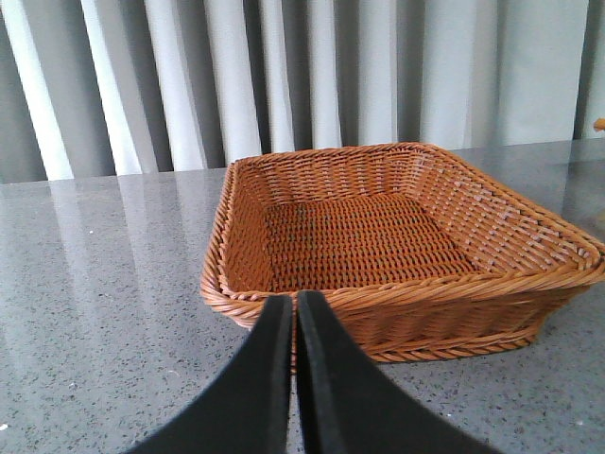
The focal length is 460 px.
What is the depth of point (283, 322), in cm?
9.8
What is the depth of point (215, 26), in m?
0.68
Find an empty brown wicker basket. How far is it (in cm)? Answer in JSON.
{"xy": [397, 285], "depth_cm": 24.4}
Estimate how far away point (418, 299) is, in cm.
23.7
